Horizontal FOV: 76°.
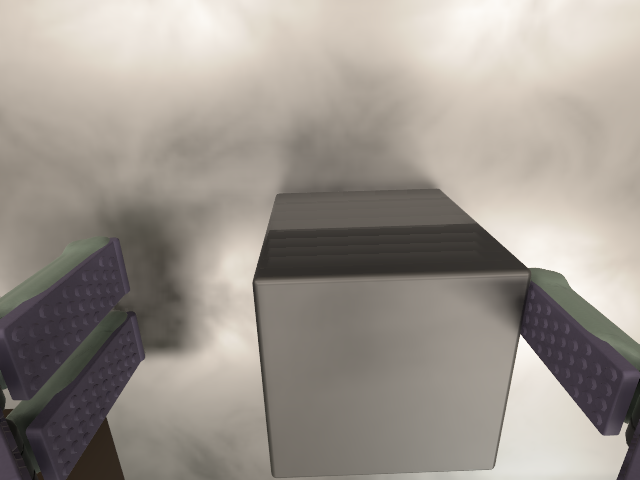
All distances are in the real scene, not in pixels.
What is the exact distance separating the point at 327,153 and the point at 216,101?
0.05 metres

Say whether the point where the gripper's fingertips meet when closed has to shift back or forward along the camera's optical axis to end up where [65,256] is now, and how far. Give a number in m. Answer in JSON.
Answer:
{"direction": "back", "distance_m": 0.022}

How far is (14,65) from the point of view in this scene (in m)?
0.17

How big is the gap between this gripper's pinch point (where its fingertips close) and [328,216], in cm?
4.1

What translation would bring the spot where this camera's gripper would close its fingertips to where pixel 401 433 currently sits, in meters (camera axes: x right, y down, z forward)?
(0.027, 0.047, 0.005)

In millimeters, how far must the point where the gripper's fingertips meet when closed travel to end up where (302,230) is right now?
28

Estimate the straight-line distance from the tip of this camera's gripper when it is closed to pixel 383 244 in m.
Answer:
0.03

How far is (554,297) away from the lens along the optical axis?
0.364ft

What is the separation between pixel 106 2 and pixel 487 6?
15.6 centimetres

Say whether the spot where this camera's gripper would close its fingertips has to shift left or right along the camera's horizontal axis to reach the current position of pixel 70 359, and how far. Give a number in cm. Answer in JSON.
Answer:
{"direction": "left", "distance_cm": 6.8}

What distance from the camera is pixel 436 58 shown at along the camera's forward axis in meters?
0.18

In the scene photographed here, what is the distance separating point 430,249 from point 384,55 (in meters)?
0.09

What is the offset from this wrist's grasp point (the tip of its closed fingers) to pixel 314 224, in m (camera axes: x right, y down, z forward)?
(-0.003, -0.024, 0.023)

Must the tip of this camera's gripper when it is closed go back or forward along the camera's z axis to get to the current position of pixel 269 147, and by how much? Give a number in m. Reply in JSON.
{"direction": "forward", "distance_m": 0.057}

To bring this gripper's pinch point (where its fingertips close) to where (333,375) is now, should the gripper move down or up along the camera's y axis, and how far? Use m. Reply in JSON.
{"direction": "down", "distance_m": 0.024}

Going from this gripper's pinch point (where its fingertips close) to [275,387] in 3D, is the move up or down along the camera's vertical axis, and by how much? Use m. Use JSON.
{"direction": "down", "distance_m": 0.028}

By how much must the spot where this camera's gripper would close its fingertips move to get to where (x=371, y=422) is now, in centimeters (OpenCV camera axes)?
(1.7, 4.2, 0.3)

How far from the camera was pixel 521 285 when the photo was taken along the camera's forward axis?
0.382 ft

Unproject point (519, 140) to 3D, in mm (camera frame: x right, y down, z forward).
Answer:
(93, -46, 190)

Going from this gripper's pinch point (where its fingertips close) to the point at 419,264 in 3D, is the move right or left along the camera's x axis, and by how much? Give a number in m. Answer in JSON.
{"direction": "right", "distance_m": 0.029}
